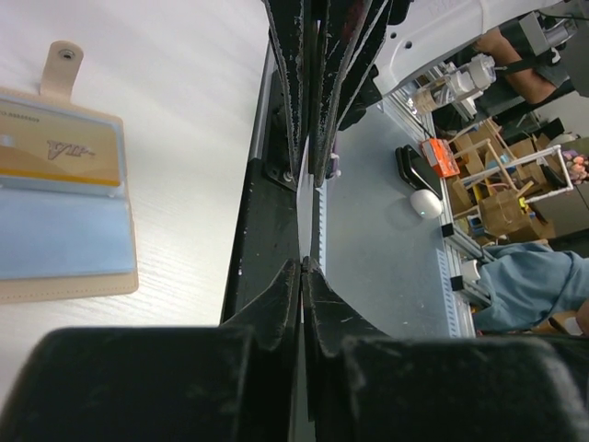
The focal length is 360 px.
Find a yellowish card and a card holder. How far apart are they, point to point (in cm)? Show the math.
Yellowish card: pixel (46, 145), depth ≈ 26.8 cm
Card holder: pixel (66, 220), depth ≈ 26.0 cm
Difference across the image ≈ 6.1 cm
Depth difference = 26.8 − 26.0 = 0.8 cm
Total distance = √(difference across the image² + depth difference²) = √(6.1² + 0.8²) = 6.2 cm
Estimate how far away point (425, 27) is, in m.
0.360
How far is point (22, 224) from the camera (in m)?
0.240
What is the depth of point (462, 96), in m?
0.888
